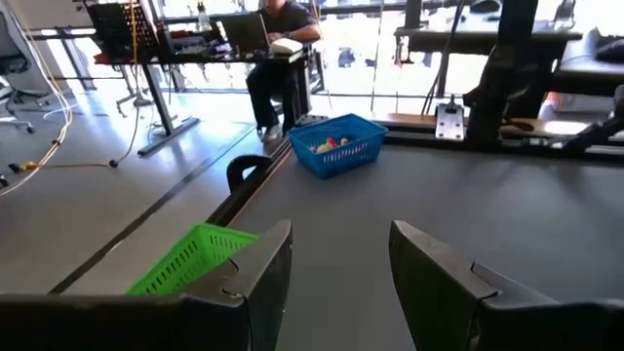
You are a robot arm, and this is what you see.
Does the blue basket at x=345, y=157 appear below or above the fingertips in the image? above
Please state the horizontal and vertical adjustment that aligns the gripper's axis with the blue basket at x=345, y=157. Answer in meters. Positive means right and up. (0.041, -0.096)
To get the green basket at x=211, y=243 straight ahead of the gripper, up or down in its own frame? down
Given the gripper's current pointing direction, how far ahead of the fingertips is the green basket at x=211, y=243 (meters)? 0.233
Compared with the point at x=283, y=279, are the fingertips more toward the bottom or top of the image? top
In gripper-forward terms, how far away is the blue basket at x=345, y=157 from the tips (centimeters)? 42.7
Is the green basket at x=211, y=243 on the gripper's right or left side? left
